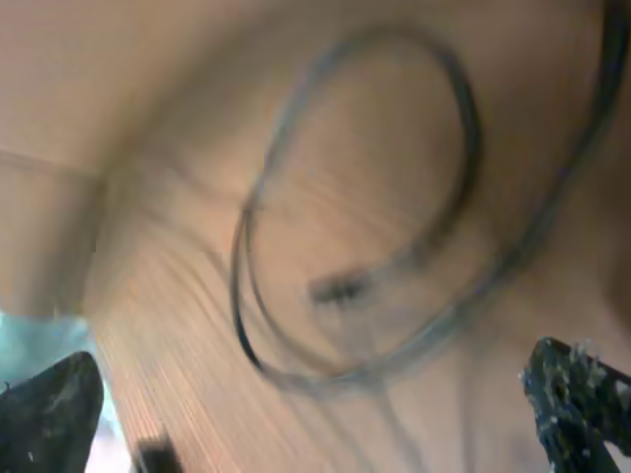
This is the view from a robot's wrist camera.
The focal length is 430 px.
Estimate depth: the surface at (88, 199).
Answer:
583 millimeters.
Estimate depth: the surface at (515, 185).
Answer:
143 millimeters.
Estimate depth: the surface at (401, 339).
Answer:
169 millimeters.
